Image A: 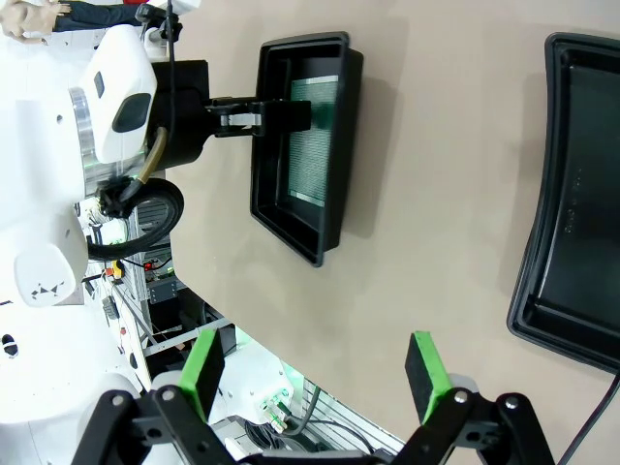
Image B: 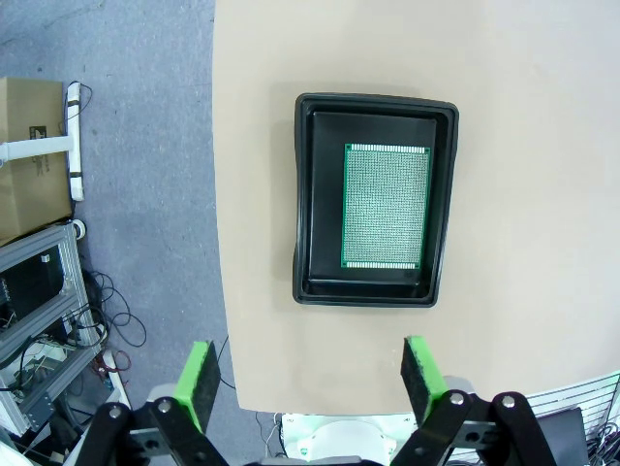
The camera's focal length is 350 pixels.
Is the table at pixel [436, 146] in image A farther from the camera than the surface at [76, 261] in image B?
no
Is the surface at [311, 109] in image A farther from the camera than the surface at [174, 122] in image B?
no
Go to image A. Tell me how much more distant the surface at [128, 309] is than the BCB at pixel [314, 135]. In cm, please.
~125.9 cm
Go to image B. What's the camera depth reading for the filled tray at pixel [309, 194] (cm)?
~30.0 cm
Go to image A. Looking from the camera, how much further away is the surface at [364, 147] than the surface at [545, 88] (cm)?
~11.3 cm
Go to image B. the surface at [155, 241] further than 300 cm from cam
no
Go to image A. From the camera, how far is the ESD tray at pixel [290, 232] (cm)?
~33.7 cm
